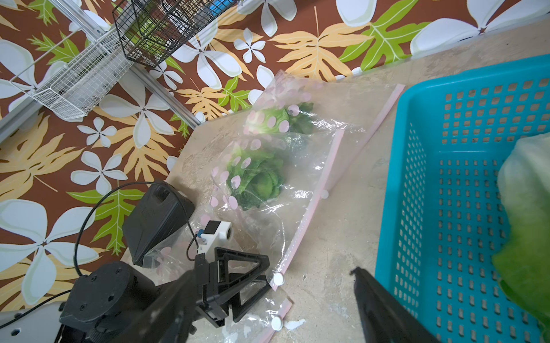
Horizontally, the blue basket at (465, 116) is offset from the gripper to the right.
Along where the gripper points, the separation between its tips and the blue basket is 19.5 centimetres.
In the wrist camera image, the vertical offset of the blue basket from the gripper's pointing line is 3.6 centimetres up.
